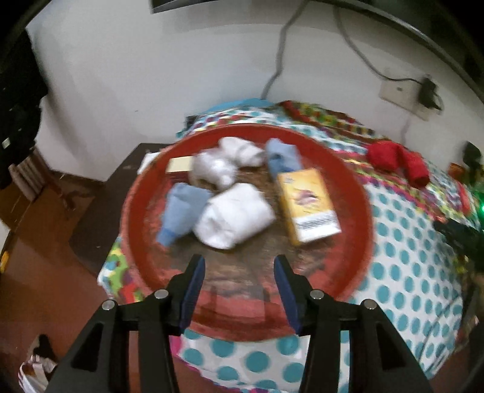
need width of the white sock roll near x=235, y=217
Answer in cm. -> 5.8
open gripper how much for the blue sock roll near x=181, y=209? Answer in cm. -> 3.9
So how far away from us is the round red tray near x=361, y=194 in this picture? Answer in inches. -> 8.4
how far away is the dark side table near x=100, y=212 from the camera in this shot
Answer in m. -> 0.443
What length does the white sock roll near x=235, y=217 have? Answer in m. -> 0.087
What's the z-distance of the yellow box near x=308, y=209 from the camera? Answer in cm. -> 19.8
